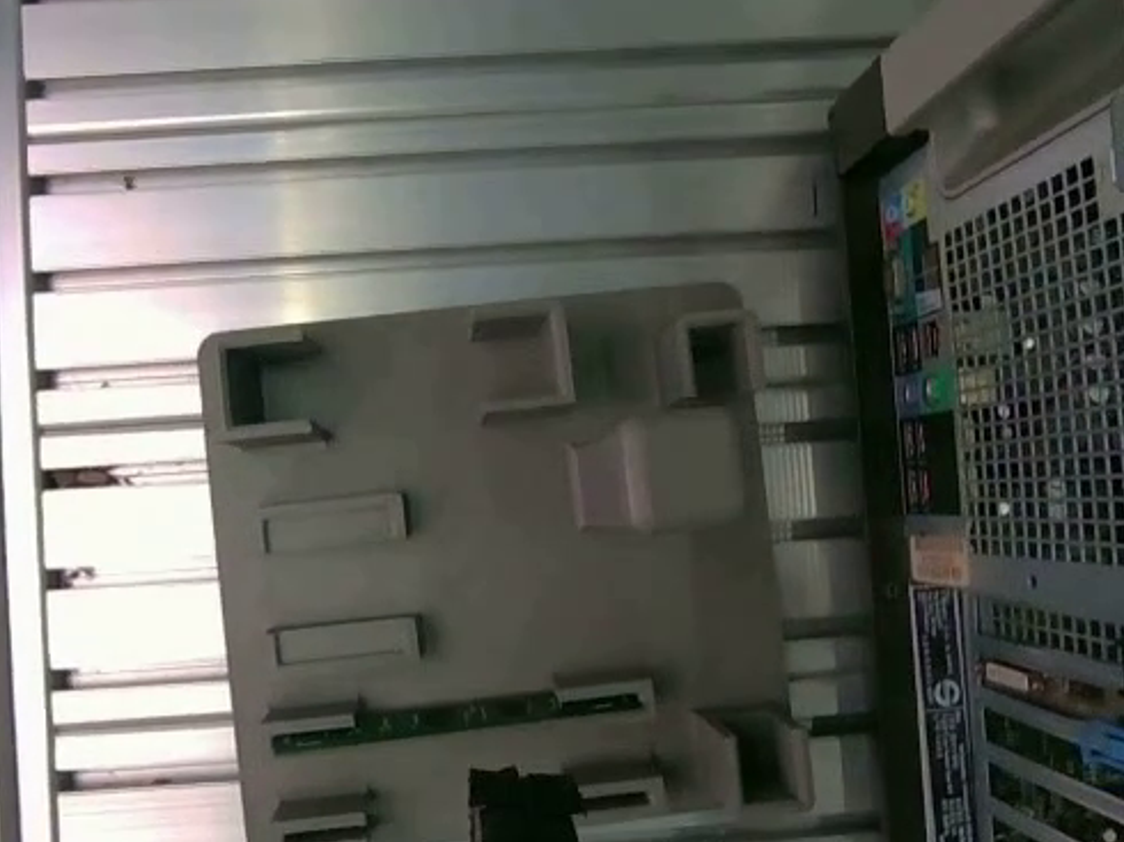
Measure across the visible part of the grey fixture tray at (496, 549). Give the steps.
Physical size ≈ 21.4 cm
Edge pixels: (224, 599), (769, 541)
Size in the image = √((769 − 224)² + (599 − 541)²) = 548 px
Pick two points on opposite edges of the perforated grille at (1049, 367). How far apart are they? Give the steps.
Physical size ≈ 10.9 cm
Edge pixels: (1033, 187), (1068, 559)
Size in the image = √((1068 − 1033)² + (559 − 187)²) = 374 px
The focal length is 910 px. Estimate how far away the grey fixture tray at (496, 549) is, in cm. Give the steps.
Distance from the camera = focal length × physical size ÷ size in the image = 910 × 21.4 ÷ 548 = 35.5 cm
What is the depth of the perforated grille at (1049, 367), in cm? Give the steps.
Distance from the camera = focal length × physical size ÷ size in the image = 910 × 10.9 ÷ 374 = 26.5 cm
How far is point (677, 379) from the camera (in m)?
0.325
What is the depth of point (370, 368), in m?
0.356
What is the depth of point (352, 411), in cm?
35.5
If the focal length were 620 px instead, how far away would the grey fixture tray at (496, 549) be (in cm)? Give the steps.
Distance from the camera = focal length × physical size ÷ size in the image = 620 × 21.4 ÷ 548 = 24.2 cm
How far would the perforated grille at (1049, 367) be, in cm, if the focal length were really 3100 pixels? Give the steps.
Distance from the camera = focal length × physical size ÷ size in the image = 3100 × 10.9 ÷ 374 = 90.3 cm
